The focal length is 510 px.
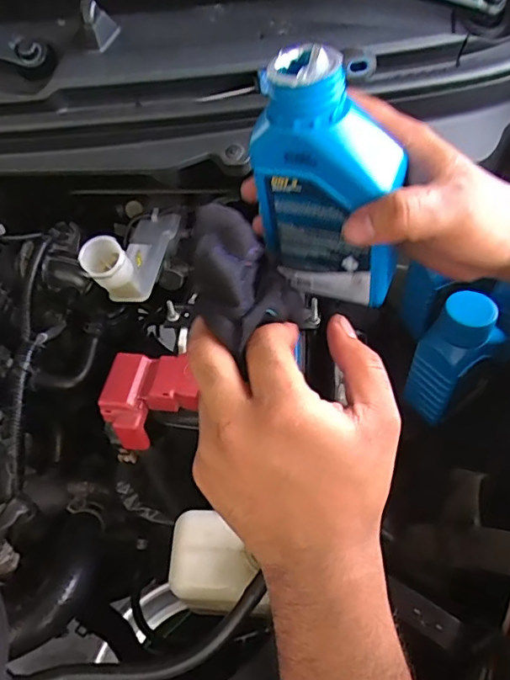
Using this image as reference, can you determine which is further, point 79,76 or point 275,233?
point 79,76

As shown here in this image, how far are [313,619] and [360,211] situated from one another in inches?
7.57

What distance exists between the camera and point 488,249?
26.2cm

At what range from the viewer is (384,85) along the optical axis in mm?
436

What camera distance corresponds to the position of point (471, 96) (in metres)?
0.478

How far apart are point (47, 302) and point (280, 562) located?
470 mm

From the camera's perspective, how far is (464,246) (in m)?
0.254

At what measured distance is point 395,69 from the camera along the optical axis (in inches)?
18.08

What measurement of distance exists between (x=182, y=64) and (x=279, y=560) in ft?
1.276

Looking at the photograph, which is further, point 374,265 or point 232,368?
point 374,265

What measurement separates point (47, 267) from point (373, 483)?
487 mm

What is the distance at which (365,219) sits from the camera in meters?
0.250

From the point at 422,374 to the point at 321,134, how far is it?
0.266m

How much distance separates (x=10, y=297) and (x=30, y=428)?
230 millimetres

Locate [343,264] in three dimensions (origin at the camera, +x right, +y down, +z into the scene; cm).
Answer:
(5.1, -4.4, 29.7)

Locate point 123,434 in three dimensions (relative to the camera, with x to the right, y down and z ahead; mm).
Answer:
(-108, 77, 419)

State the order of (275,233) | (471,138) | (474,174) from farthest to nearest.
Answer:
(471,138)
(275,233)
(474,174)

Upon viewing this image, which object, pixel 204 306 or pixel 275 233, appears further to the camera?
pixel 275 233

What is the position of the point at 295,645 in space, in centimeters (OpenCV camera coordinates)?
(1.9, 14.0, 23.6)

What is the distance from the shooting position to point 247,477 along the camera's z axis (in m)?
0.232

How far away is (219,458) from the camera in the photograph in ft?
0.774

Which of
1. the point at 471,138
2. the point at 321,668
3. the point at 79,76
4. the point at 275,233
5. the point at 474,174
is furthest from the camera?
the point at 471,138

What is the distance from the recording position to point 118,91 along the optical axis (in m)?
0.440
